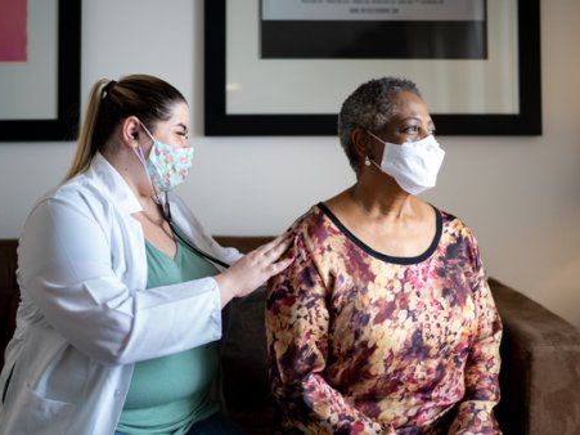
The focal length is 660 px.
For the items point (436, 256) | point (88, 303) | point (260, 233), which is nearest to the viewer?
point (88, 303)

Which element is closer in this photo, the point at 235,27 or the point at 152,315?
the point at 152,315

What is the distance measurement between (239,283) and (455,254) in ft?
1.64

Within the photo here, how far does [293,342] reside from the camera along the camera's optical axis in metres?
1.33

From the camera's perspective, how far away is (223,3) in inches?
87.6

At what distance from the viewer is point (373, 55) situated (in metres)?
2.27

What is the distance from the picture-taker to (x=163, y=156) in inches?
56.9

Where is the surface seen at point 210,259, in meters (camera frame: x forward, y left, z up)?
(1.55, 0.19, -0.10)

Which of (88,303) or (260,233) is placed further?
(260,233)

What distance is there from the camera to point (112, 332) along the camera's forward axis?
3.96 ft

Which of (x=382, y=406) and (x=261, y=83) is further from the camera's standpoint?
(x=261, y=83)

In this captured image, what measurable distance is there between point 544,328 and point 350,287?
1.66 feet

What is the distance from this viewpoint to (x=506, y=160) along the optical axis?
7.63ft

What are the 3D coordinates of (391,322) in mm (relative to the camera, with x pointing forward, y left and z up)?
(1359, -210, -217)

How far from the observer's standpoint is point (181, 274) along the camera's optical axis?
145 cm

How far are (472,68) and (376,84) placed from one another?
0.98 meters

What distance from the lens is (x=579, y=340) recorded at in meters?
1.46

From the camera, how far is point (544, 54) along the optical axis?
91.4 inches

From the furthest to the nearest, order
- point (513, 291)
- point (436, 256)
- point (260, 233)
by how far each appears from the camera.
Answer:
1. point (260, 233)
2. point (513, 291)
3. point (436, 256)

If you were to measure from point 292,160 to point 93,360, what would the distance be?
120cm

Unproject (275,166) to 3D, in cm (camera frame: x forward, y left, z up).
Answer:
(230, 5, 18)

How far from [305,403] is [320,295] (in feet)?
0.72

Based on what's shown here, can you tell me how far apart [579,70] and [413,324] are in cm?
143
